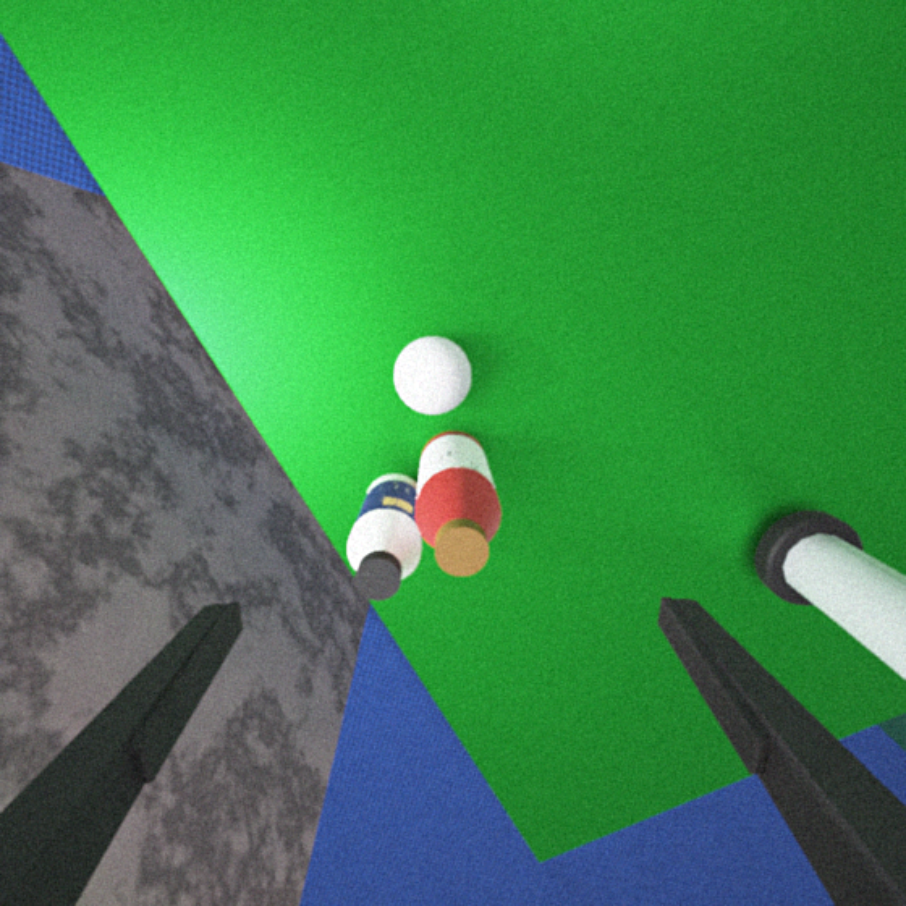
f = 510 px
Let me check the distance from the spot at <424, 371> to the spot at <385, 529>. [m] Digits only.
0.12
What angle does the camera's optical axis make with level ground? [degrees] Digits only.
74
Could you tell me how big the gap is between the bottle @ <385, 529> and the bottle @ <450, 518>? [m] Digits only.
0.01
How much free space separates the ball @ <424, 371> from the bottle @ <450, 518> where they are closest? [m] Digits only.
0.02
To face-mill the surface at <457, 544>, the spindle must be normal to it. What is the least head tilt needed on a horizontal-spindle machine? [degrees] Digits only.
90
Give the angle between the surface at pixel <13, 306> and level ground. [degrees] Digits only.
90
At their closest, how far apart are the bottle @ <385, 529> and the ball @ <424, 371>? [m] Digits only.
0.07
